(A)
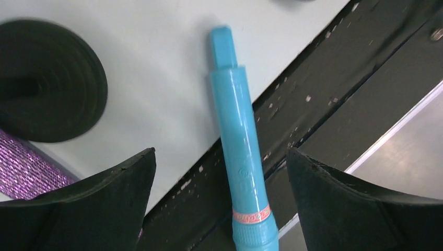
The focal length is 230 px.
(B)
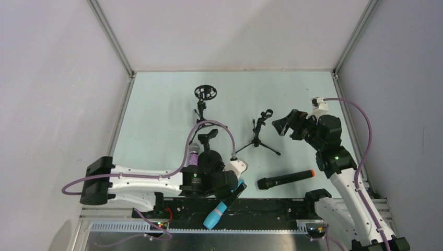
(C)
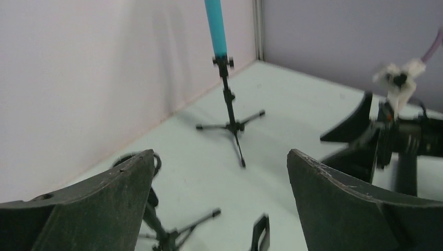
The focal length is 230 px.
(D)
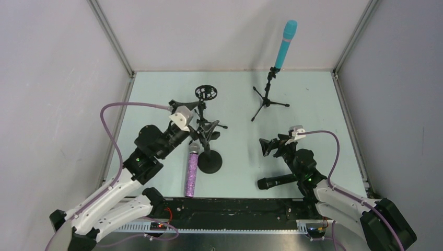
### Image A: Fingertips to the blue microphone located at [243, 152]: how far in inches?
2.0

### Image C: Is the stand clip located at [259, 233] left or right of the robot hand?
right

